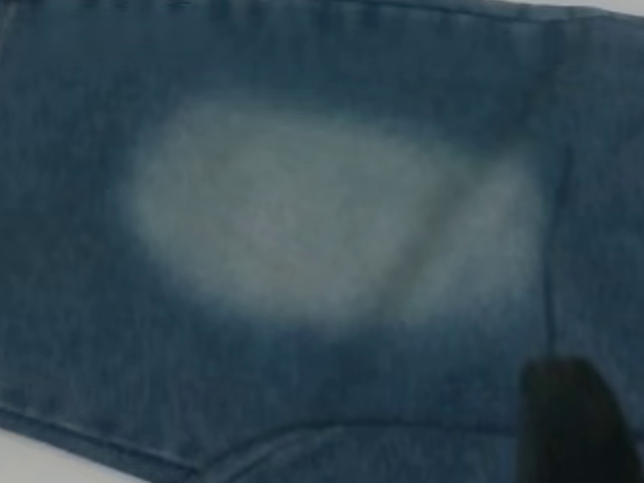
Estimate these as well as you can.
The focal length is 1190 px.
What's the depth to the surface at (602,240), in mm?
about 414 mm
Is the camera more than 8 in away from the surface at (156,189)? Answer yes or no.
yes
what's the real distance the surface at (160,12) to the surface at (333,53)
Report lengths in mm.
about 69 mm
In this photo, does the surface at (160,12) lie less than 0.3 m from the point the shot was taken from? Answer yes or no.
no
